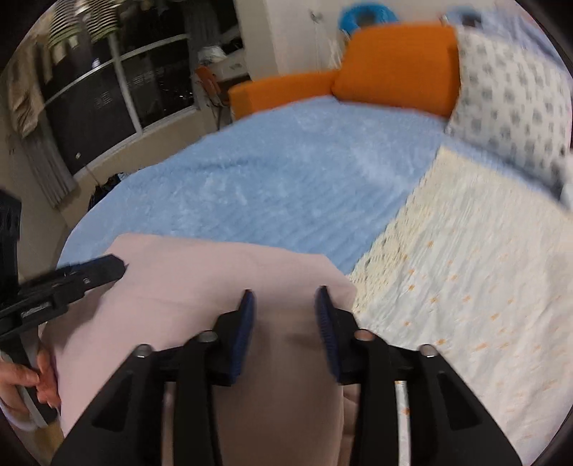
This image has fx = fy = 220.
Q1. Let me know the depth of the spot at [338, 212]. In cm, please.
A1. The depth is 25.7 centimeters.

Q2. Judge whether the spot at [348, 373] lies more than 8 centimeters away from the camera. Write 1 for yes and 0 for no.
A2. 0

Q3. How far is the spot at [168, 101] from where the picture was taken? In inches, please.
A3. About 67.2 inches from the camera.

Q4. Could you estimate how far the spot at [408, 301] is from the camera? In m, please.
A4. I'd estimate 0.162 meters.

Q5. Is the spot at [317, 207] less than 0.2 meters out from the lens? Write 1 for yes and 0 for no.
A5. 0

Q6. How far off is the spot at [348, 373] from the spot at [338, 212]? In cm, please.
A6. The distance is about 21.5 centimeters.

